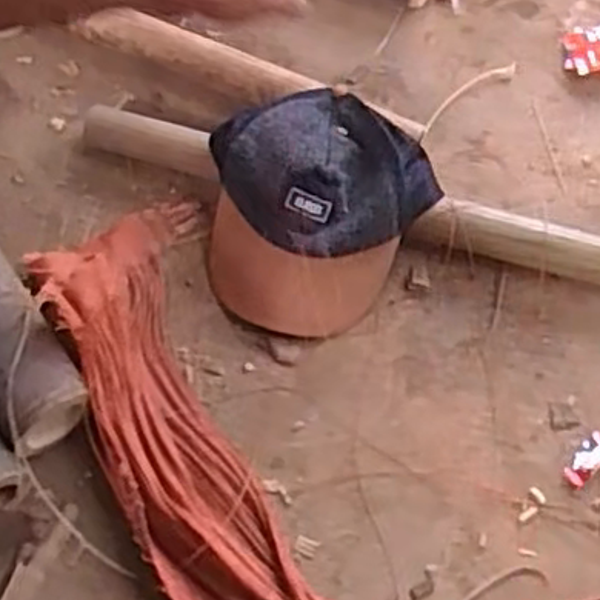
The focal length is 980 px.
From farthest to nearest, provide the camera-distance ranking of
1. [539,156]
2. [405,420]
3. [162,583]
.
1. [539,156]
2. [405,420]
3. [162,583]

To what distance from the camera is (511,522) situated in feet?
2.643

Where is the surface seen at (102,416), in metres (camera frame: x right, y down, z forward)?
(-0.158, 0.092, 0.798)

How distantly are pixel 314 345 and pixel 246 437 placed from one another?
0.326ft

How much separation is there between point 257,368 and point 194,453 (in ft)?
0.297

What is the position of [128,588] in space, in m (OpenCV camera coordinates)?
(-0.132, 0.220, 0.781)

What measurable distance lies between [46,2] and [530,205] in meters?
0.527

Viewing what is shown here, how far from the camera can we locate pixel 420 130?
917 millimetres

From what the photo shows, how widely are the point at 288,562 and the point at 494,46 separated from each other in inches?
22.31

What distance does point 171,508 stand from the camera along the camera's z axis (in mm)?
787

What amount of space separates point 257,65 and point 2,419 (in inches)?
15.96

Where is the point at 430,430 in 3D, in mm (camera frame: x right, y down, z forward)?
(110, 108, 840)

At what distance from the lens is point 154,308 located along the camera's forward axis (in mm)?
882

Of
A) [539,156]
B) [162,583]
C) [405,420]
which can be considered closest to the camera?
[162,583]

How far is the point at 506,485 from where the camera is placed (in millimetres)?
818

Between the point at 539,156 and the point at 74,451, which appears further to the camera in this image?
the point at 539,156

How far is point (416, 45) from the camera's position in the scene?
1.014 m

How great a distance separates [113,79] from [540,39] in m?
0.451

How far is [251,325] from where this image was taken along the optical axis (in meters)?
0.875

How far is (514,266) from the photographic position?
2.943ft

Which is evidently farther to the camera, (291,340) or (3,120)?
(3,120)

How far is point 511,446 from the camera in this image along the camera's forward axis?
0.832 m
